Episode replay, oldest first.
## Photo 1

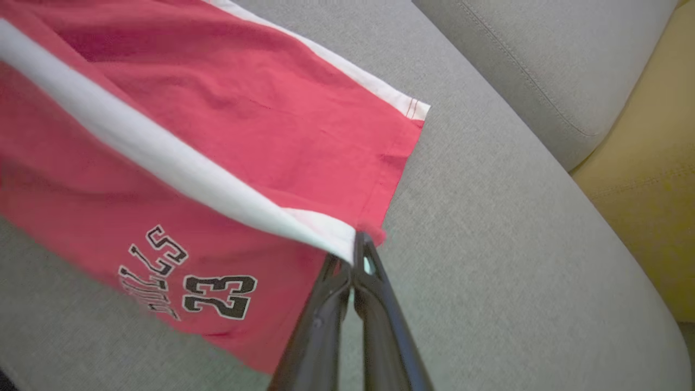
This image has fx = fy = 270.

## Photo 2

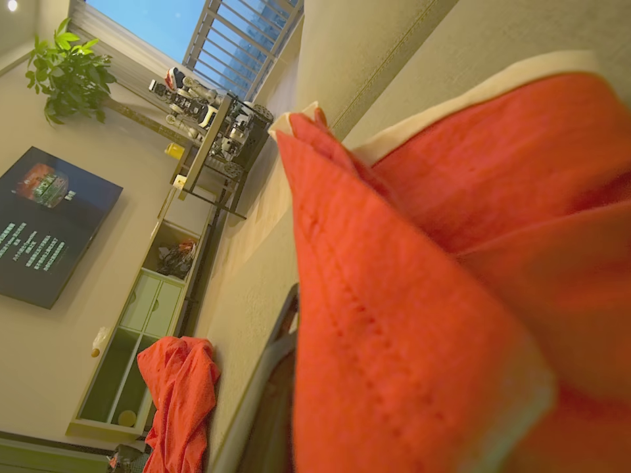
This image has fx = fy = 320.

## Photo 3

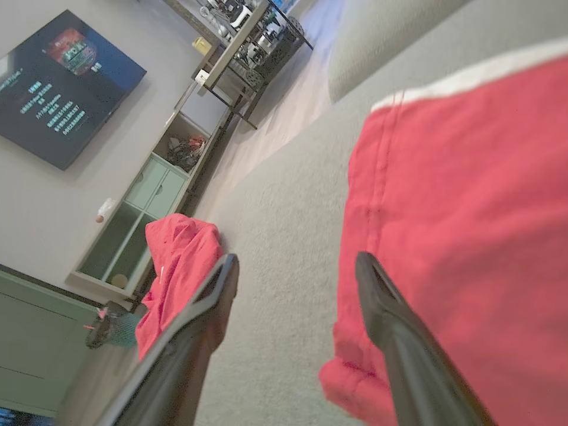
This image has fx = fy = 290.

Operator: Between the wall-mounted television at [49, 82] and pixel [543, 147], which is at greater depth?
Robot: The wall-mounted television at [49, 82].
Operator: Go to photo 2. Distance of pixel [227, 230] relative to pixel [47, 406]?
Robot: 165.4 centimeters.
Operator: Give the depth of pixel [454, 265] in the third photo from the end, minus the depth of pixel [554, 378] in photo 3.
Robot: 18.0 centimeters.
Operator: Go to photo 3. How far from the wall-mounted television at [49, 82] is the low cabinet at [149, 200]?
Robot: 119.1 centimeters.
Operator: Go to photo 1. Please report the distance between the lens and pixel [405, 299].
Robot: 22.3 centimeters.
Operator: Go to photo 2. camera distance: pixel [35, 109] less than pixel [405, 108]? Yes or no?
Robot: No.
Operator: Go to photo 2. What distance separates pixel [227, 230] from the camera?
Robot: 270.7 centimeters.
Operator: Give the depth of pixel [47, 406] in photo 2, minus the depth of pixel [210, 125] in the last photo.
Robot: -89.1 centimeters.
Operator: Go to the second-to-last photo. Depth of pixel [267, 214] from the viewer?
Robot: 188.5 centimeters.
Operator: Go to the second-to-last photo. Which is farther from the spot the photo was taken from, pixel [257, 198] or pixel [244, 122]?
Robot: Pixel [244, 122].
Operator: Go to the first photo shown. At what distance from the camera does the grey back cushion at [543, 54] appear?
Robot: 47.6 centimeters.
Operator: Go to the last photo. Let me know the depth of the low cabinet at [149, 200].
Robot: 213.9 centimeters.
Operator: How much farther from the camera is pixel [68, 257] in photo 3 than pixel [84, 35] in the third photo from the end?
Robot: 188.2 centimeters.
